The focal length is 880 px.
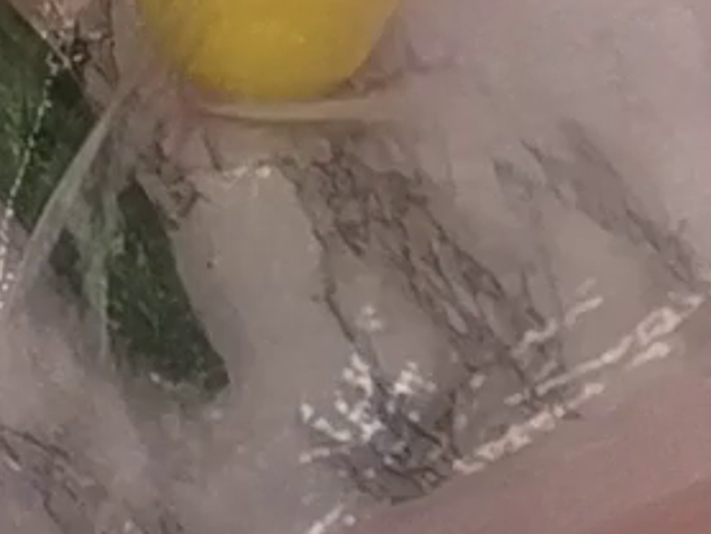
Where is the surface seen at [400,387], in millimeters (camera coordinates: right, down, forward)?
(10, 26, 191)

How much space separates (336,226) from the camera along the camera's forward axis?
198 mm

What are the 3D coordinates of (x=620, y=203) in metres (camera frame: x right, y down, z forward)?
(0.070, -0.017, 0.225)

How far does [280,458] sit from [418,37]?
0.112 meters

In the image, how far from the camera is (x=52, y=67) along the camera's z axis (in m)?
0.181

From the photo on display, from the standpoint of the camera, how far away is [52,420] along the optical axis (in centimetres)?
16.7

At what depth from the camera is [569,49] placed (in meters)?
0.236

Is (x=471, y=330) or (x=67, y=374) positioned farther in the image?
(x=471, y=330)

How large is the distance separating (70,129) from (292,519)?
95 millimetres

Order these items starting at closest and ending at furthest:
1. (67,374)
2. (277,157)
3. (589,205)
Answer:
(67,374)
(277,157)
(589,205)

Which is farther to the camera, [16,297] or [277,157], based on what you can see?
[277,157]

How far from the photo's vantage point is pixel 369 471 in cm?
18.4

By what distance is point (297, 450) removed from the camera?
0.592 ft

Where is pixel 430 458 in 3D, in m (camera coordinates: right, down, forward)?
(0.016, 0.042, 0.188)

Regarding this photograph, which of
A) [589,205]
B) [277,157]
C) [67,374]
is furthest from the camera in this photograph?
[589,205]

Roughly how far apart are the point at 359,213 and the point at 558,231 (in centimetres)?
5.2

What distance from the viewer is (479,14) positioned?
0.230 meters

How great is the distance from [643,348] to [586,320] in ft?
0.058

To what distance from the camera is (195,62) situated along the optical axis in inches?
6.42

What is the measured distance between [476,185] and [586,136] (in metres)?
0.039

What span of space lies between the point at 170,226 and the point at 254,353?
3.3 centimetres

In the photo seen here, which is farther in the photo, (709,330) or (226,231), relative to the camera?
(709,330)

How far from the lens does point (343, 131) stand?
0.206 m
